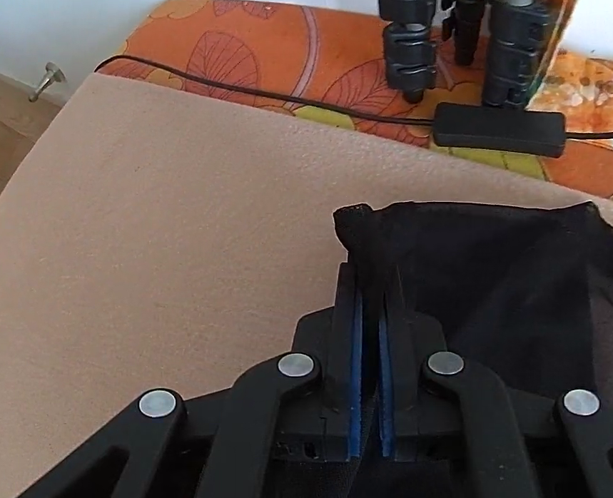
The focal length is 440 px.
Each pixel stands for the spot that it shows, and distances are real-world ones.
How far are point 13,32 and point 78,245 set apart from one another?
0.666 meters

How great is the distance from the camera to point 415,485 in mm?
137

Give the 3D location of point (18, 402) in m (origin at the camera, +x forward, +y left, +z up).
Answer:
(0.211, 0.172, -0.100)

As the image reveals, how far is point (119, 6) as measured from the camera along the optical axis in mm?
384

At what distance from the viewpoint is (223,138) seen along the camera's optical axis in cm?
24.6

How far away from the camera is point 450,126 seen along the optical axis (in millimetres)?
205

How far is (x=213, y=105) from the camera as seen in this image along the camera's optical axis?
0.846 ft

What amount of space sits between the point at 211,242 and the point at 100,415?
11.0 cm

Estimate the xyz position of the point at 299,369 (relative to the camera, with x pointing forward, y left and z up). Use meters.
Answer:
(0.081, 0.002, -0.023)

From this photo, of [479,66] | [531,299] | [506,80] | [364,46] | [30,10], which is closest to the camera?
[531,299]

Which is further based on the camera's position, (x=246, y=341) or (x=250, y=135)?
(x=250, y=135)

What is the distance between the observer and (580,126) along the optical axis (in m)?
0.193

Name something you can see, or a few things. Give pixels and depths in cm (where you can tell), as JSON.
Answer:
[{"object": "power cord", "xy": [287, 98]}, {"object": "orange flowered cloth", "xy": [251, 58], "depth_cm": 27.2}, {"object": "folded tripod", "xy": [458, 30], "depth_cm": 19.7}, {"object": "blanket", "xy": [144, 251], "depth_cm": 22.8}]

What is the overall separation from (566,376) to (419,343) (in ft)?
0.333

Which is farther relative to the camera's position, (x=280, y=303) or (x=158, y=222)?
(x=158, y=222)

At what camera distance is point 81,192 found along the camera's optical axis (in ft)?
0.848

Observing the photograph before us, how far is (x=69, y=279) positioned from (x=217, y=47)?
186 millimetres

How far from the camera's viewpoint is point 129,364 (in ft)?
0.674
